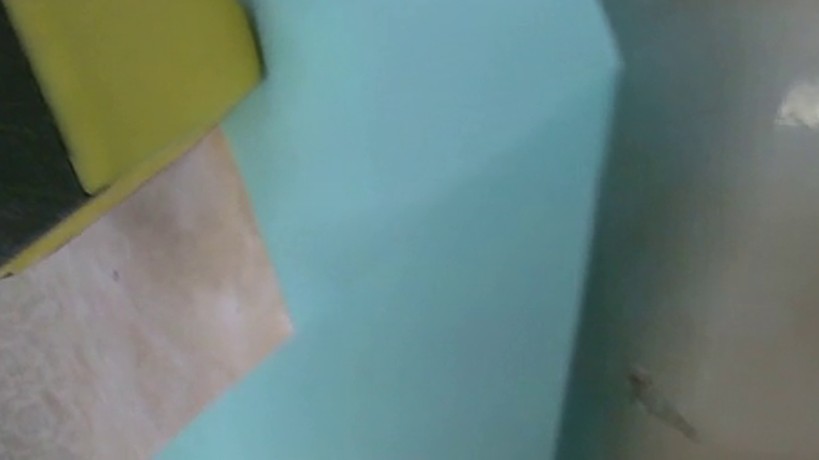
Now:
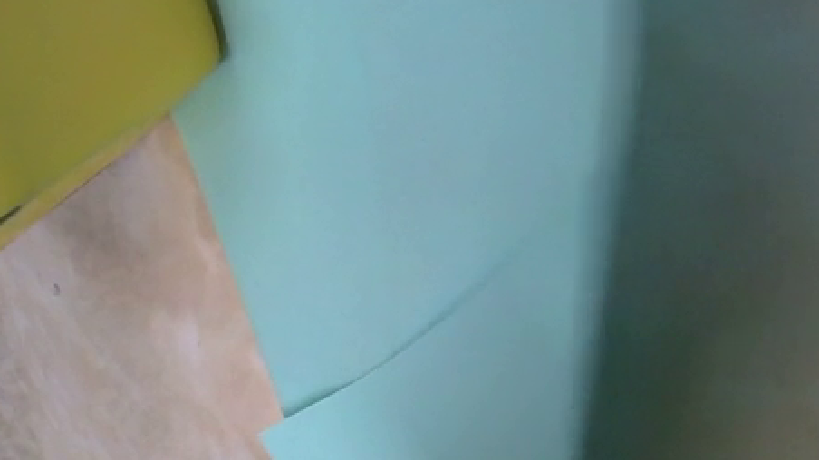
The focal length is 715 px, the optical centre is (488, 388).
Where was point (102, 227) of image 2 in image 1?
[158, 216]
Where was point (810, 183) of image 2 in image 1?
[669, 143]
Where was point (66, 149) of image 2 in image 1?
[147, 130]
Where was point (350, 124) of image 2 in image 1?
[358, 117]
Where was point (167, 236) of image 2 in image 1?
[213, 220]
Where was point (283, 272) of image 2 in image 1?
[306, 241]
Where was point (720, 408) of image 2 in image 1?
[622, 318]
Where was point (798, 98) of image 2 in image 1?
[658, 83]
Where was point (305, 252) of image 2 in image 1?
[323, 223]
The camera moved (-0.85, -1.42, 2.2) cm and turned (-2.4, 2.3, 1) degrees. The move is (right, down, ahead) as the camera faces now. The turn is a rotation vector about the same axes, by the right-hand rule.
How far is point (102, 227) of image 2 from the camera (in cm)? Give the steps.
Match in image 1: (158, 216)
Lens distortion: small
Without the rotation = (158, 216) rotated by (2.4, -2.3, -1) degrees = (115, 186)
Disparity in y = 186 - 227 = -41 px
Pixels from centre = 186 - 388 = -202 px
Depth = (focal length × move down - pixels from centre × move ahead) / disparity = (715 × (-1.42) - (-202) × 2.2) / (-41) = (-1015.3 - (-444.4)) / (-41) = -570.9 / (-41) = 13.9 cm
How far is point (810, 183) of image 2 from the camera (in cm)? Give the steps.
Match in image 1: (669, 143)
Lens distortion: small
Without the rotation = (669, 143) rotated by (2.4, -2.3, -1) degrees = (637, 109)
Disparity in x = 637 - 810 = -173 px
Pixels from centre = 637 - 488 = 149 px
Depth = (focal length × move right - pixels from centre × move ahead) / disparity = (715 × (-0.85) - 149 × 2.2) / (-173) = (-607.75 - 327.8) / (-173) = -935.55 / (-173) = 5.4 cm
